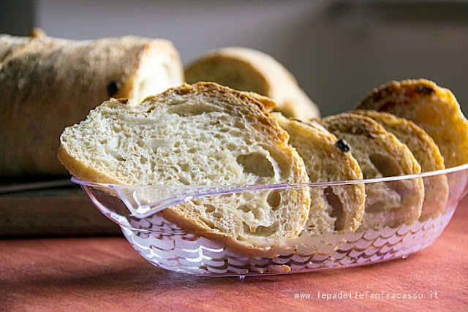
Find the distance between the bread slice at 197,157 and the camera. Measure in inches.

15.8

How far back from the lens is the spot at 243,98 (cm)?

41.1

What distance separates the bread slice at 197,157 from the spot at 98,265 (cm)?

8.1

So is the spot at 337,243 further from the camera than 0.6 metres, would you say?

No

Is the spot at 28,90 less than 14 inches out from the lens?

No

